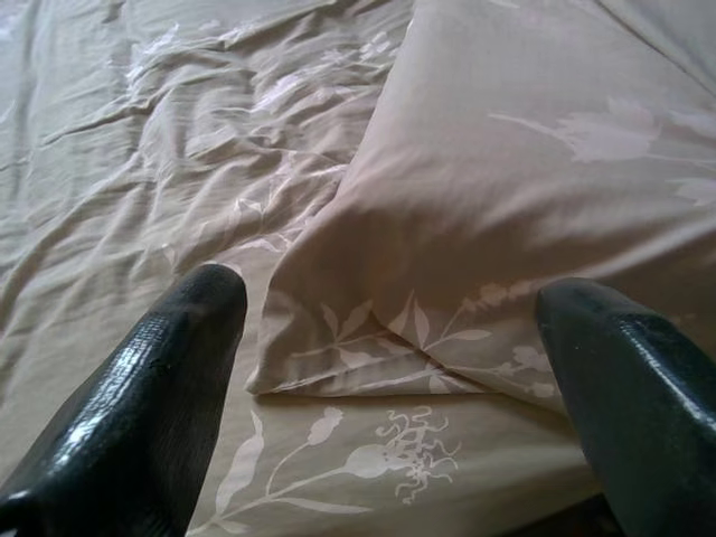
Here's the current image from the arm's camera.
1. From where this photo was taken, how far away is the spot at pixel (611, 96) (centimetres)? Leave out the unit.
28.2
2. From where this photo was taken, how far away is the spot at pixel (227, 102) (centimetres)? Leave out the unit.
53.0
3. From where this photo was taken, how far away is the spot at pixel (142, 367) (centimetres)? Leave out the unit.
6.2
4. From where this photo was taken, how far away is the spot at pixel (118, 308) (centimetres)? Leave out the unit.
39.6
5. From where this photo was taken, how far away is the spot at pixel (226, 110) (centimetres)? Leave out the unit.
52.3
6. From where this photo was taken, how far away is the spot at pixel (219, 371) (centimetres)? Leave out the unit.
8.3
